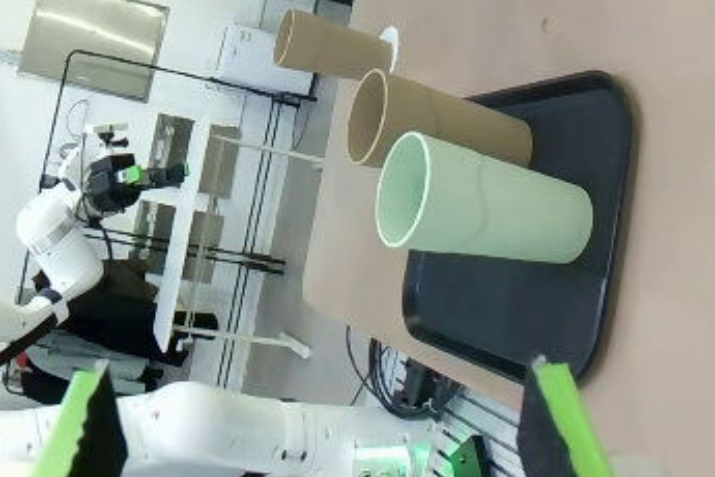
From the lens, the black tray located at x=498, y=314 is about 666 mm away.
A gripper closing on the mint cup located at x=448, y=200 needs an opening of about 70 mm.
